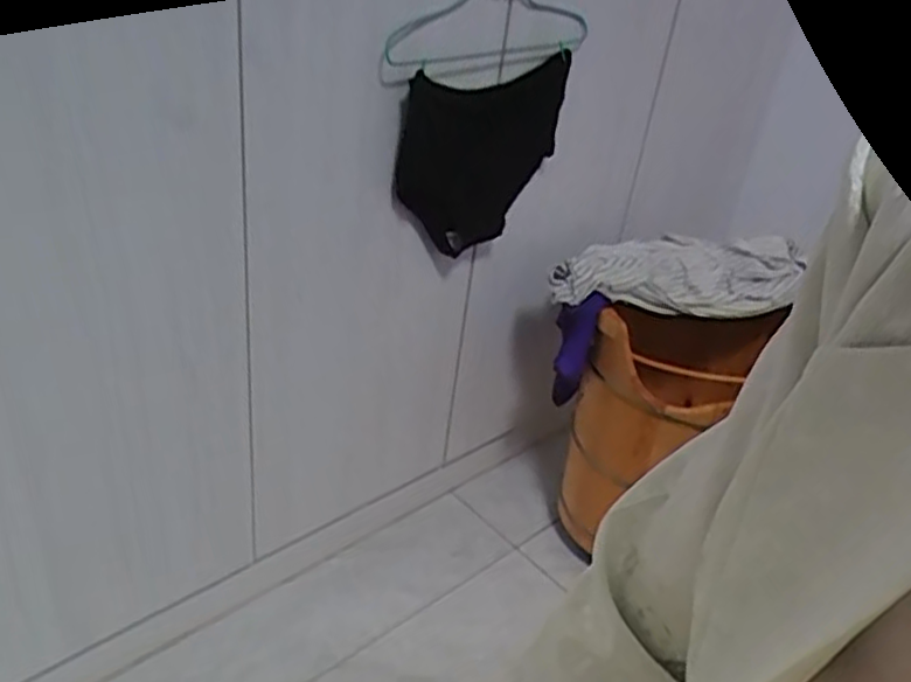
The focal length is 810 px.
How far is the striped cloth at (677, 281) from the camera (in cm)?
120.8
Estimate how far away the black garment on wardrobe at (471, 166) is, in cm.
103.1
